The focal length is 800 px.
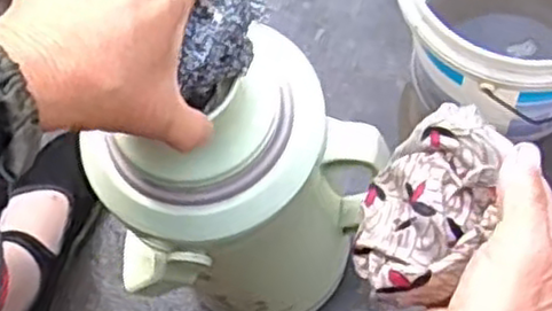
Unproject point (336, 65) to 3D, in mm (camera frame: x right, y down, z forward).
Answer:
(64, -94, 836)

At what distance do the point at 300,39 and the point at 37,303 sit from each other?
0.365 m

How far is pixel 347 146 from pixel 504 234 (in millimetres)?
193

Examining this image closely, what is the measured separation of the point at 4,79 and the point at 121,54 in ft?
0.195

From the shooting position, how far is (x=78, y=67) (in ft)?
1.103

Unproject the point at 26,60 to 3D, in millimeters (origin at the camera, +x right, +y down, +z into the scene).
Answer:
(-95, -37, 319)

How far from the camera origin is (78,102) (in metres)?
0.337

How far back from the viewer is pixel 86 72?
33.8cm

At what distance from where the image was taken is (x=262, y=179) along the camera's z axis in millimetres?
467

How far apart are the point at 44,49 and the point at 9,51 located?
1.6cm

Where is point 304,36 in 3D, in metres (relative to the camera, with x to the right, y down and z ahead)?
(0.031, -0.129, 0.859)

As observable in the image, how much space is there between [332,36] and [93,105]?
0.536m

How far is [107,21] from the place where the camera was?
35.3cm

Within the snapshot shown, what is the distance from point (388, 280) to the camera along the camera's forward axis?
347mm

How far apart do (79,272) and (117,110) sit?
475mm

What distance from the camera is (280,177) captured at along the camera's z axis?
0.468m

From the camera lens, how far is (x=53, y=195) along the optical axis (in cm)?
76.7

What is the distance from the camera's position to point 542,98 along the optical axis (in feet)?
2.197
